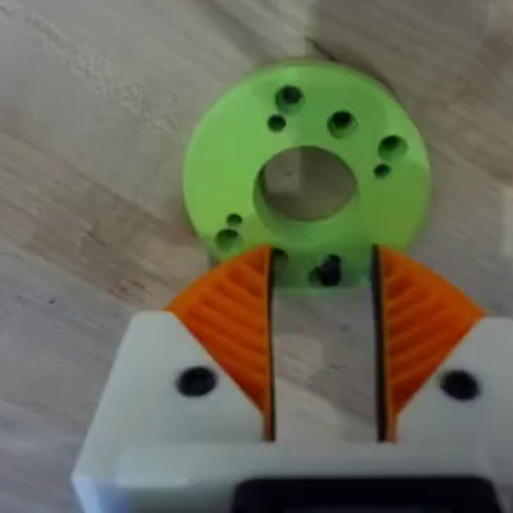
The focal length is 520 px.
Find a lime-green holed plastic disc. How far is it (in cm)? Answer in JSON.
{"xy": [307, 101], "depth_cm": 17.1}
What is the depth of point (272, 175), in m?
0.204
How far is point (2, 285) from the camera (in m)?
0.227
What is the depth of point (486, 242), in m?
0.221
